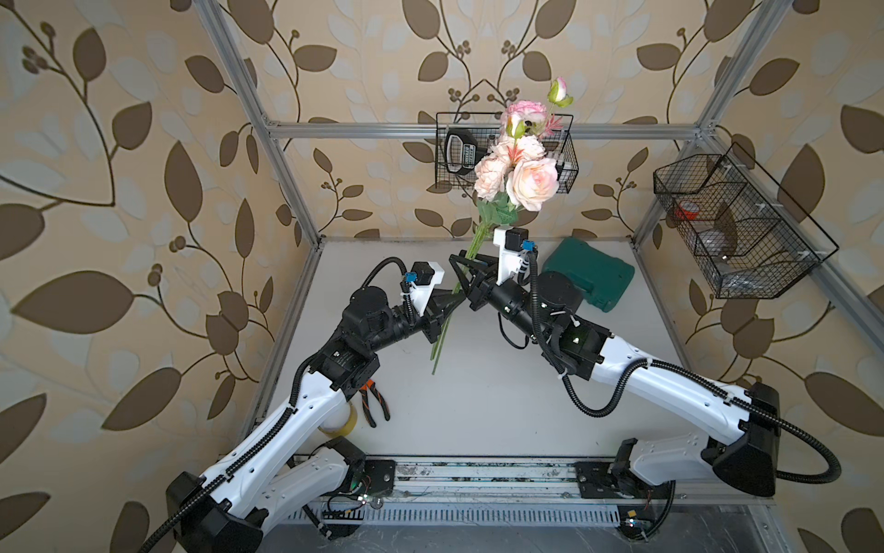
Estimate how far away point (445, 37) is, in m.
0.779
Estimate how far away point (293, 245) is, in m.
1.155
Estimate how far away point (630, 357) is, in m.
0.479
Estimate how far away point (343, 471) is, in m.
0.627
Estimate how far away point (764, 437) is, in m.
0.391
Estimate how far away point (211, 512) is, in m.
0.379
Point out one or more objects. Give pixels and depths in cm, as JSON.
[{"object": "green plastic tool case", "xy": [613, 277], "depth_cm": 105.1}, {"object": "red small object in basket", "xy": [679, 211], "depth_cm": 83.4}, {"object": "clear plastic bag in basket", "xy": [713, 242], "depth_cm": 81.1}, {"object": "yellow tape roll", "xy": [347, 428], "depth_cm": 80.5}]
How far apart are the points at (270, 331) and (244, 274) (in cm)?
21.1
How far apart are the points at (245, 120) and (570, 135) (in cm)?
86.5
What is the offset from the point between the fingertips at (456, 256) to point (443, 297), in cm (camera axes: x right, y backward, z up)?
-2.4, -0.3, -7.4
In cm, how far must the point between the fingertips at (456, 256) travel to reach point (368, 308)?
19.3
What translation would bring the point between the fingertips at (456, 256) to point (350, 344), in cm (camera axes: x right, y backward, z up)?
-17.5, 5.6, -15.0
